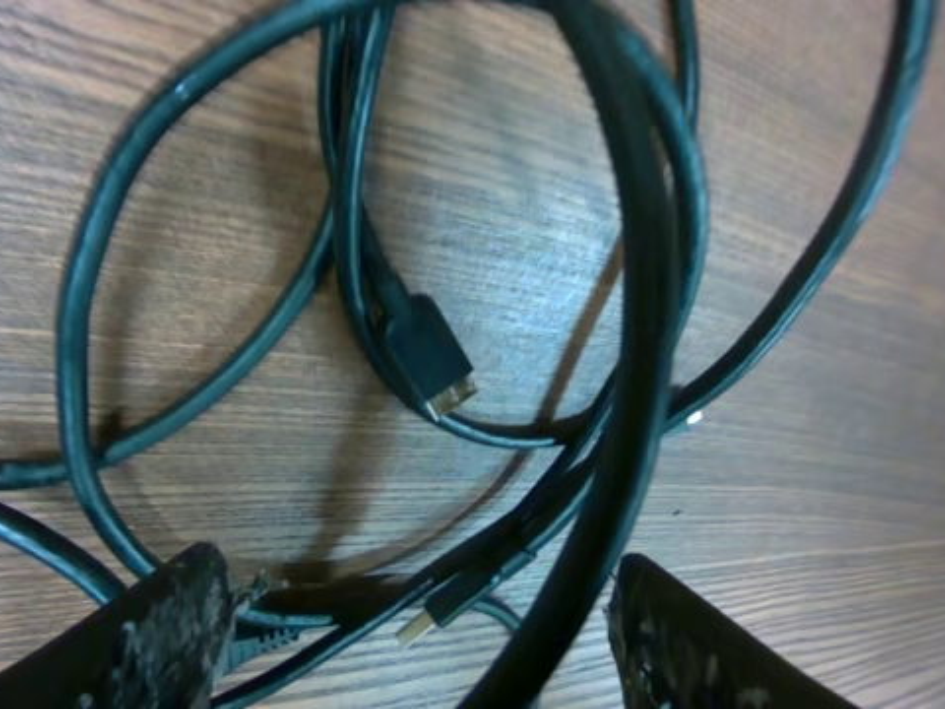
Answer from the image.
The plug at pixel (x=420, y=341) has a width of 0.016 metres.
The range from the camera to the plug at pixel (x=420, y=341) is 0.150 metres.
